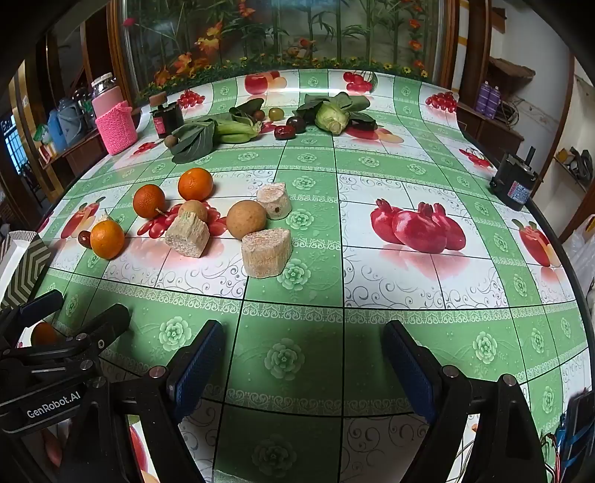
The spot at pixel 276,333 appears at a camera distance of 0.119m.
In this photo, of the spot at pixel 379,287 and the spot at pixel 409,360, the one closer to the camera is the spot at pixel 409,360.
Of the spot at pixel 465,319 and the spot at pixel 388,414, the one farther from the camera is the spot at pixel 465,319.
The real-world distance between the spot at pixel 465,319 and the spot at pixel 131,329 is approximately 0.218m.
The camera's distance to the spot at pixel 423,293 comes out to 0.131m.
